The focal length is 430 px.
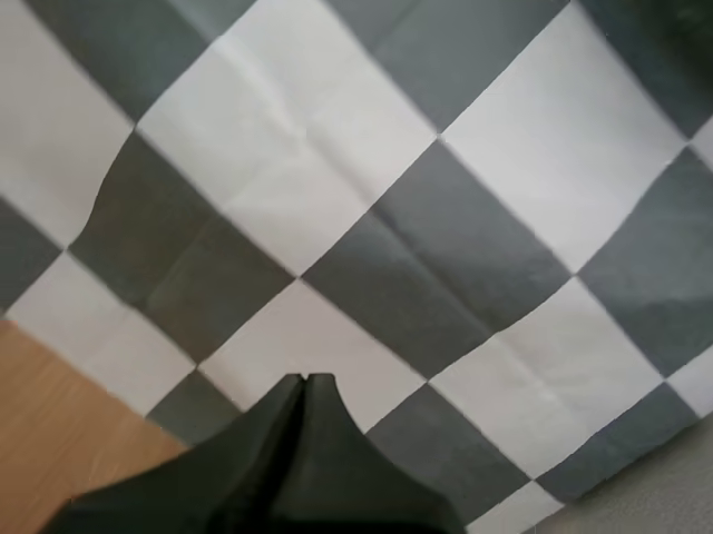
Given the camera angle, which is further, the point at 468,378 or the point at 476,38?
the point at 468,378

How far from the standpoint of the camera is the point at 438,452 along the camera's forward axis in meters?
0.42

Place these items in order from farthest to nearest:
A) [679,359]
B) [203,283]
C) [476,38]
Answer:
1. [679,359]
2. [203,283]
3. [476,38]

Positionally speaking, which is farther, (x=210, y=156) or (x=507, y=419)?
(x=507, y=419)

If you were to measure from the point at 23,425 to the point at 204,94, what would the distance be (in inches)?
11.57

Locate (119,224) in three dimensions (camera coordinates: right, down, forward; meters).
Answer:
(-0.194, -0.038, 0.347)

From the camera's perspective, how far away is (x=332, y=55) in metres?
0.30

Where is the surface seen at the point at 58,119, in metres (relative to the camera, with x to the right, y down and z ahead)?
(-0.224, -0.114, 0.319)

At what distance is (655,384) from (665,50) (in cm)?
27.7

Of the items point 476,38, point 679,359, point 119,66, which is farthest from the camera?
point 679,359

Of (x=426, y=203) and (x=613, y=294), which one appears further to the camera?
(x=613, y=294)

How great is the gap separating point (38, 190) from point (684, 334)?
0.56 meters

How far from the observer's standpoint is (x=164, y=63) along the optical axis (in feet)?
0.94

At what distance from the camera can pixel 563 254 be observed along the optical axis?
0.34 metres

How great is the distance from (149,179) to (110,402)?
23.0 centimetres

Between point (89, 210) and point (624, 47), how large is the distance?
16.75 inches

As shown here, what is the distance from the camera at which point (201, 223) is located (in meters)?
0.33

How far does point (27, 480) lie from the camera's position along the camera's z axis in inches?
12.41

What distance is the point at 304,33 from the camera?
0.30 meters

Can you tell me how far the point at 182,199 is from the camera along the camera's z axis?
1.045 ft

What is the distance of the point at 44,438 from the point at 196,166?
252 mm

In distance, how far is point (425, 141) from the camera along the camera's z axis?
1.050ft

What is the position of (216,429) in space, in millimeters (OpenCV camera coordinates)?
(-144, 160, 433)
